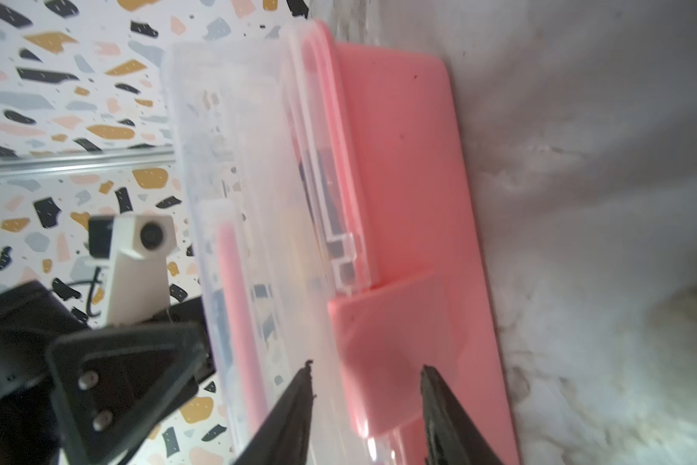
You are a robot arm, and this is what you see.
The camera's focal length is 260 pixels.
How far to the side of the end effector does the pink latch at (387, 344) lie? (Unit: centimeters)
Right by 0.7 cm
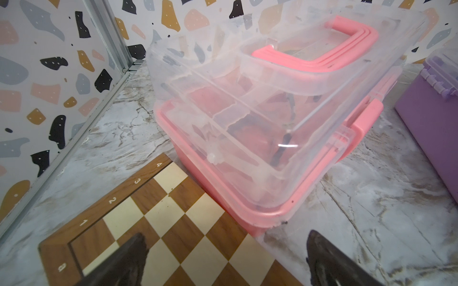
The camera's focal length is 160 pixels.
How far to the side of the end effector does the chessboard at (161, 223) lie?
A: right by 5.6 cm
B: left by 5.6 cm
B
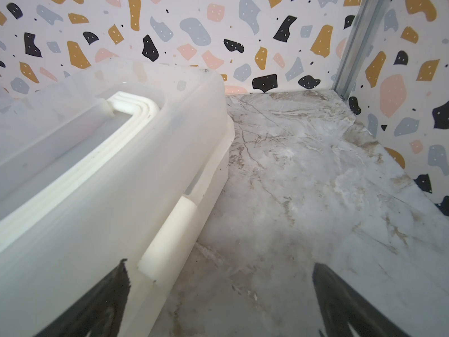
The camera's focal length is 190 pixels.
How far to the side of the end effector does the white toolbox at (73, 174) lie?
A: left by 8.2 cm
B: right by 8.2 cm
A
